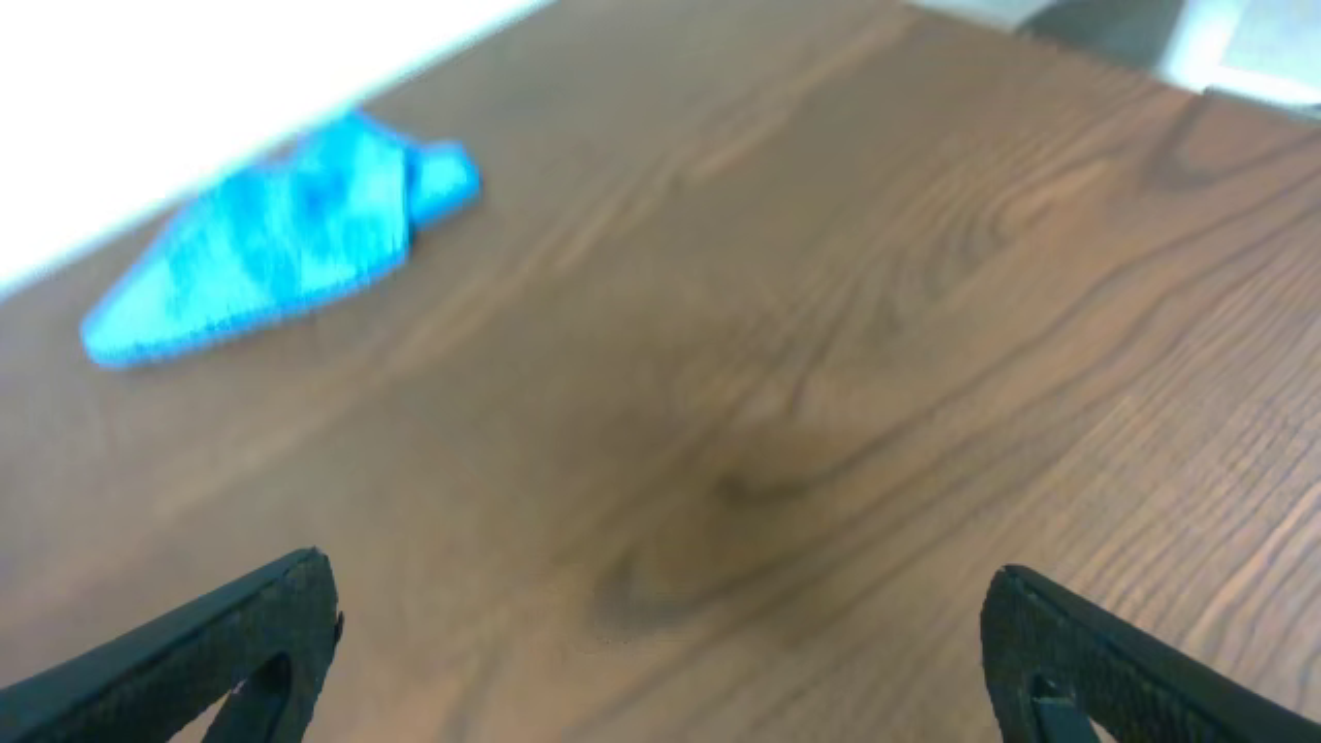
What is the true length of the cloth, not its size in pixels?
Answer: In real life, the cloth is about 29.0 cm long.
